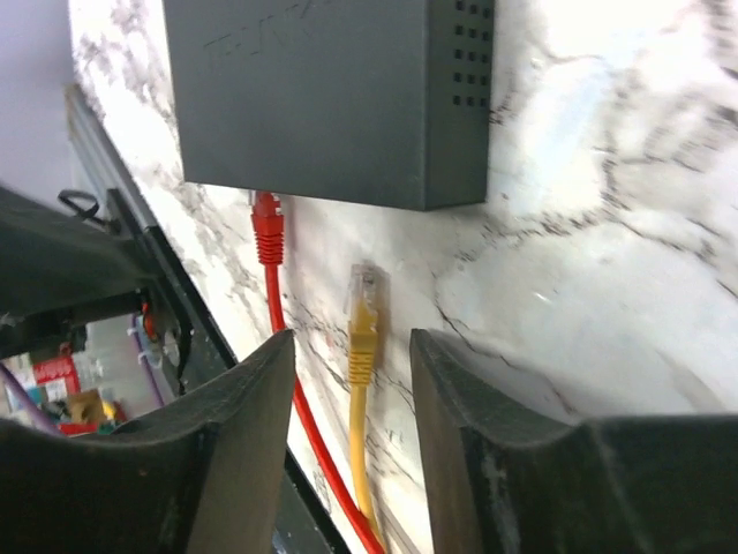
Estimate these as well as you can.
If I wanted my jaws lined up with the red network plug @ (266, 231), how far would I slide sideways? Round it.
Left: 4 cm.
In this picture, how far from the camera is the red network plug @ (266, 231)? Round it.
Roughly 19 cm.
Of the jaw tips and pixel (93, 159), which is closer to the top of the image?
Pixel (93, 159).
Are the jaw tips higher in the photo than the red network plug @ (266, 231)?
No.
